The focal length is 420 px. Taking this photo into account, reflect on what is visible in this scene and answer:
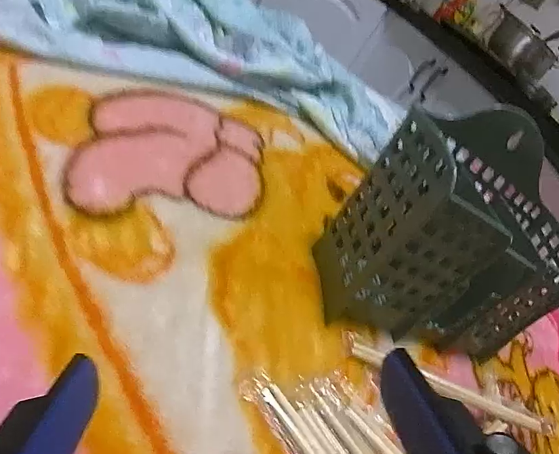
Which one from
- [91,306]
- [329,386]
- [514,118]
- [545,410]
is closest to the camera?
[91,306]

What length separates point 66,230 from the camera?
0.193m

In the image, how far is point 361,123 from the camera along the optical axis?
17.51 inches

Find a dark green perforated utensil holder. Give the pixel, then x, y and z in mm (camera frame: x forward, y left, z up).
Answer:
(444, 231), at (207, -87, -1)

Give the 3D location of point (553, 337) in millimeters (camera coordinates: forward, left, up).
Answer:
(426, -347, -129)

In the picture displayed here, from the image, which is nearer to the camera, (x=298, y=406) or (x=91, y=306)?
(x=91, y=306)

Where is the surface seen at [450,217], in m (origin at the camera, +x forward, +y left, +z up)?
(0.200, -0.087, 0.006)

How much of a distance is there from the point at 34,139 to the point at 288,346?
0.641 ft

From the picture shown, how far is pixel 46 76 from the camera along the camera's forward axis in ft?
0.881

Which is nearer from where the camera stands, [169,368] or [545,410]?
[169,368]

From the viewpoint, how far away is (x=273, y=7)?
1.283 meters

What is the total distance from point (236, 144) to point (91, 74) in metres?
0.133

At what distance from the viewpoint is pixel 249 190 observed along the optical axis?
296mm

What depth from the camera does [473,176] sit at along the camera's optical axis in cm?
27.3

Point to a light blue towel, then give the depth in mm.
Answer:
[180,28], 371 mm

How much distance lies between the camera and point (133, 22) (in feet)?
1.134

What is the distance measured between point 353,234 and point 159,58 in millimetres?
251

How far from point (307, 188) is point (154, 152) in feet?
0.424

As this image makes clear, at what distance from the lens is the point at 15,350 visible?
13.9 centimetres
